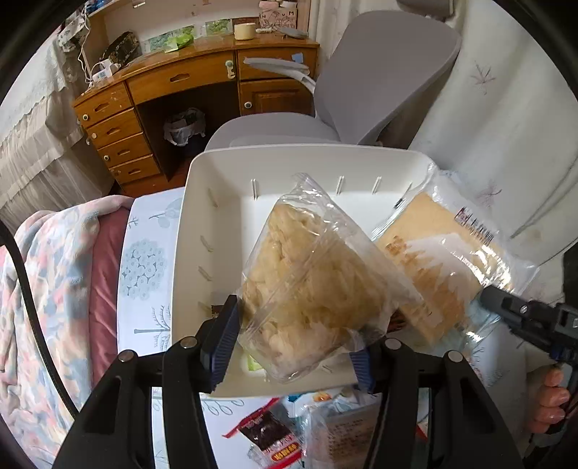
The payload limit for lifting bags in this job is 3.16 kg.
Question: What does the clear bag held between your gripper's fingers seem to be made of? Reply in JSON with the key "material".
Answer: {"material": "plastic"}

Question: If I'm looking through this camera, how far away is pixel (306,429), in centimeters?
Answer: 17.4cm

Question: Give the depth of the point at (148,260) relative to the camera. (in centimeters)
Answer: 26.0cm

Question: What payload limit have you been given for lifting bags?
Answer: The payload limit I have been given is 3.16 kg.

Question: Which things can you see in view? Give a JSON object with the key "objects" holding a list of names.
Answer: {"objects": ["wooden desk", "grey chair", "white bin", "clear bags of food", "red packet", "patterned blanket", "curtain", "mug", "black gripper", "hand"]}

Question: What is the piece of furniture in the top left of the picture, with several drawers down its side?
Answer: It is a wooden desk.

